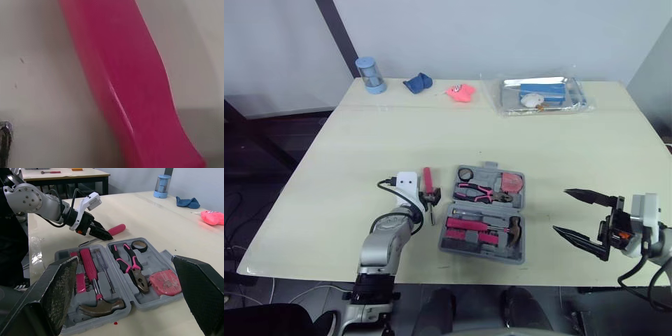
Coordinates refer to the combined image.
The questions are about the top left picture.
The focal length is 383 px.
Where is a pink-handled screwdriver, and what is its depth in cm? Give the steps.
Position in the image: (119, 84)
Opposite edges: (117, 139), (176, 115)
Size in pixels = √((176 − 117)² + (139 − 115)²) = 64 px
True size ≈ 1.6 cm
Distance from the camera = focal length × true size / size in pixels = 383 × 1.6 / 64 = 9.6 cm
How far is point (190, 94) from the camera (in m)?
0.120
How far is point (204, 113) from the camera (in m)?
0.117
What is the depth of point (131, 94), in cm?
9.9
